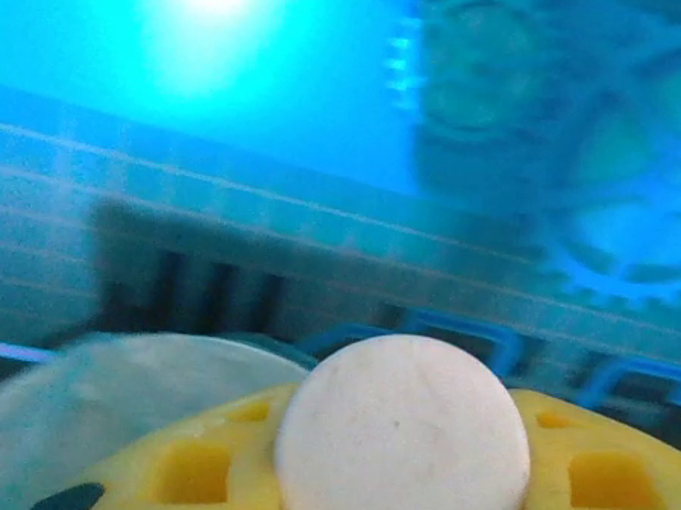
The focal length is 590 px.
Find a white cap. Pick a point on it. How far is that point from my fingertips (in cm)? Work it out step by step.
Where the fingertips would meet: pixel (402, 425), depth ≈ 9.3 cm
White cap: pixel (402, 448), depth ≈ 6.8 cm
Ahead = object depth - fingertip depth = 6.8 - 9.3 = -2.5 cm
Right of the fingertips ≈ 0.0 cm
Down from the fingertips ≈ -0.7 cm
Distance = √(ahead² + right² + down²) = √((-2.5)² + 0.0² + (-0.7)²) = 2.6 cm
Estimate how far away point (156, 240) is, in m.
0.474
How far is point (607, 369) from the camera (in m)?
0.601
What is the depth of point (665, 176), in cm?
48.7
